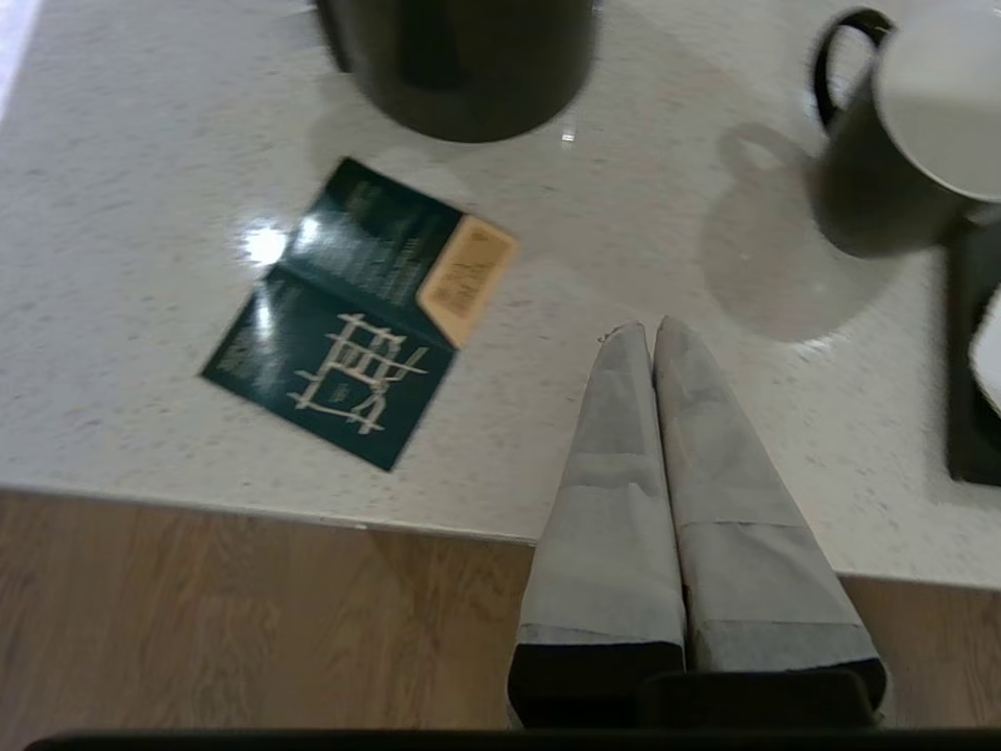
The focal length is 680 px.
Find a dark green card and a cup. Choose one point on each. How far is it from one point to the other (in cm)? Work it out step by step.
Dark green card: pixel (352, 326), depth ~ 32.3 cm
Cup: pixel (959, 128), depth ~ 29.3 cm
Offset in the image plane ~ 28.8 cm
Depth offset = 32.3 - 29.3 = 3.0 cm
Total distance = sqrt(offset in the image plane**2 + depth offset**2) = sqrt(28.8**2 + 3.0**2) = 29.0 cm
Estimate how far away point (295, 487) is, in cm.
30.8
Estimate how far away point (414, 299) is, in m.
0.329
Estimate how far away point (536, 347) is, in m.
0.333
